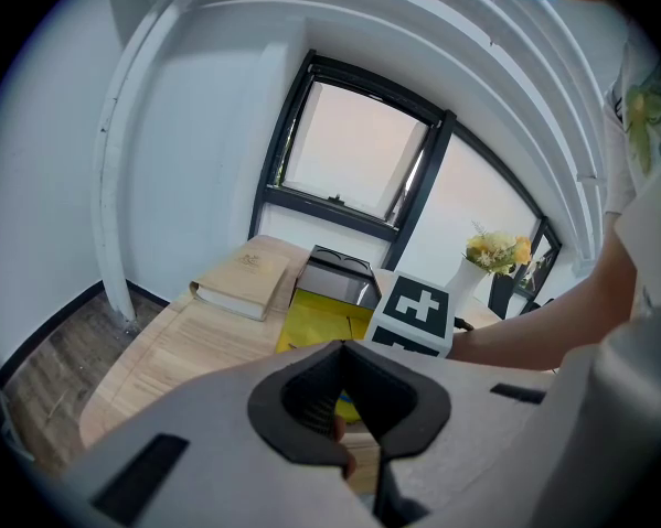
[request] Check whether the distance from the camera to the box located at (315, 316) is below 20 centimetres.
[reply] no
[request] Of pixel (390, 223) and pixel (481, 318), which lies nearer to the camera?
[reply] pixel (481, 318)
[request] Identify the one closer to the camera: pixel (376, 286) or pixel (296, 181).
[reply] pixel (376, 286)
[request] Does pixel (376, 138) lie beyond 40 centimetres of the camera?
[reply] yes
[request] How far is pixel (489, 230) from where the picture was taken? In centimetres, please. Roughly is fine. Say it as you would aloud.
[reply] one hundred eleven centimetres
